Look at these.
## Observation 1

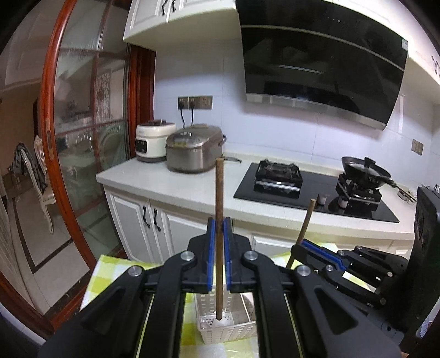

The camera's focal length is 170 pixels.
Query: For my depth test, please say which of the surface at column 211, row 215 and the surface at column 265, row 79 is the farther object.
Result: The surface at column 265, row 79, it's more distant.
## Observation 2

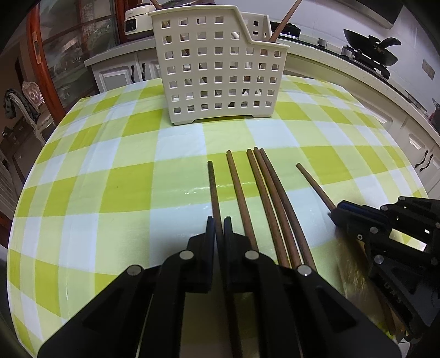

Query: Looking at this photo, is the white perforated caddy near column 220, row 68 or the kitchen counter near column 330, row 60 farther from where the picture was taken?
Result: That's the kitchen counter.
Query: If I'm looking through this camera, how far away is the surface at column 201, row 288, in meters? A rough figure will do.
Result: 0.06 metres from the camera.
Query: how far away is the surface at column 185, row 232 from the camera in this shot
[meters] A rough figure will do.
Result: It's about 0.13 metres away.
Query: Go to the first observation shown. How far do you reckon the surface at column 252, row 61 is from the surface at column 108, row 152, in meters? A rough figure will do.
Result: ~1.08 metres
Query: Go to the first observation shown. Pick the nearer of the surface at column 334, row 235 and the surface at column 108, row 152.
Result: The surface at column 334, row 235 is closer.
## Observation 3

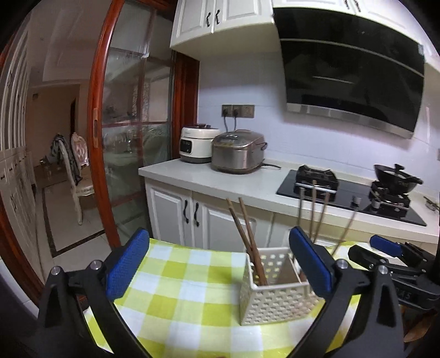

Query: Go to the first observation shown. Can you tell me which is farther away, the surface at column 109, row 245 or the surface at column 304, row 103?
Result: It would be the surface at column 109, row 245.
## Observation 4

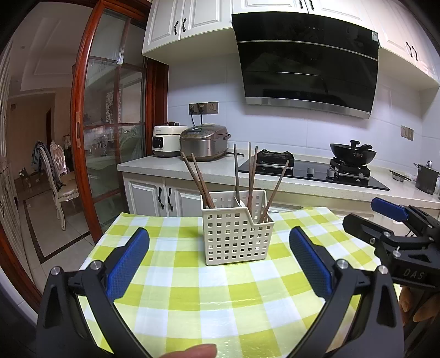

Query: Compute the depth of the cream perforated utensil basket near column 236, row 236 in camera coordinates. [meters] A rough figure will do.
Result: Close to 0.33 metres.
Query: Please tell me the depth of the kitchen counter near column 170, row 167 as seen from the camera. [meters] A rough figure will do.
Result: The depth is 0.84 metres.
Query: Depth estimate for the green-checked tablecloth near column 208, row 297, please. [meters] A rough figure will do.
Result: Depth: 0.26 metres.
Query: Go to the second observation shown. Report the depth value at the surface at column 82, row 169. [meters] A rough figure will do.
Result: Roughly 0.17 metres.
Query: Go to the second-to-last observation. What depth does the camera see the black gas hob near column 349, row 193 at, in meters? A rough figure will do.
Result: 0.63 metres.
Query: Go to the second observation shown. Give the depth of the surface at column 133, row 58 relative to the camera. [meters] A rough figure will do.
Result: I'd say 0.51 metres.
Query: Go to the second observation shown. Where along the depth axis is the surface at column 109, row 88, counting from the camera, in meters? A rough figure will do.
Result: It's 0.68 metres away.
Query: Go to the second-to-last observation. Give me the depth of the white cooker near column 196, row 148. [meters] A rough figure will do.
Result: Looks like 1.01 metres.
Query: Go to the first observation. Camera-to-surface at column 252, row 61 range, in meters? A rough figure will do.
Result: Close to 0.67 metres.
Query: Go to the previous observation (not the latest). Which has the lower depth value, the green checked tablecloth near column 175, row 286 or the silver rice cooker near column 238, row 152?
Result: The green checked tablecloth is closer to the camera.
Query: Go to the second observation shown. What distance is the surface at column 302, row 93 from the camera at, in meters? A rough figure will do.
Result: Roughly 0.29 metres.
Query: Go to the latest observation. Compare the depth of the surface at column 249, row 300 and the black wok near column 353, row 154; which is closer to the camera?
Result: The surface at column 249, row 300 is closer.
